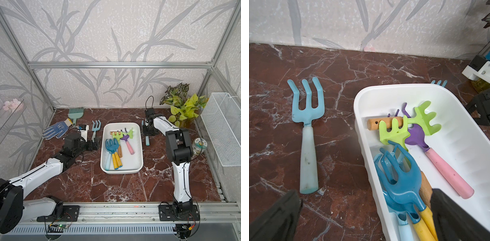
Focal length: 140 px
Measured from the camera, the purple rake @ (415, 138) is 11.8 in away.
To line the gripper up with the wooden handle @ (372, 124), it needs to move 0.6 in right.
In the pointing direction, the distance still to close between the jaws and the wooden handle @ (372, 124) is 6.7 in.
Relative to the end effector, the purple rake @ (415, 138) falls on the right.
